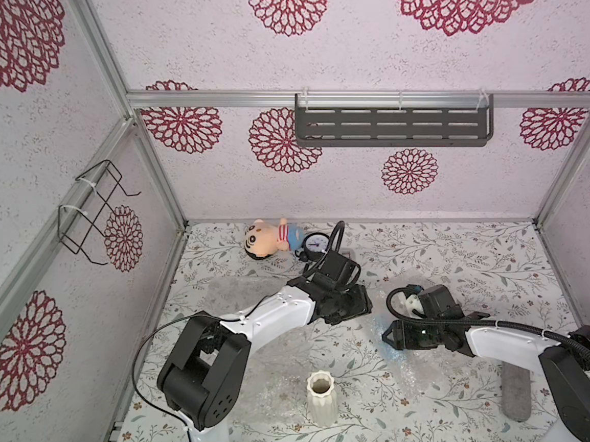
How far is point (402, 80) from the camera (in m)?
0.931
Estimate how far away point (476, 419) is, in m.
0.848
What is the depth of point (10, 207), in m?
0.640
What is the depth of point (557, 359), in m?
0.481
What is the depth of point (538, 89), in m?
0.950
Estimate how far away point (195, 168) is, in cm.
111.7
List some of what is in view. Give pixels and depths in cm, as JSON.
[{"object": "cream ribbed vase", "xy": [322, 407], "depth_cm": 73.2}, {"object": "plush boy doll", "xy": [261, 240], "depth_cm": 108.9}]
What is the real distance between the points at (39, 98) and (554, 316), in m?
1.252
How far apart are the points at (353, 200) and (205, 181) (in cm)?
46.2
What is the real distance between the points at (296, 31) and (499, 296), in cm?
84.3
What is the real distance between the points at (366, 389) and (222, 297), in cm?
47.1
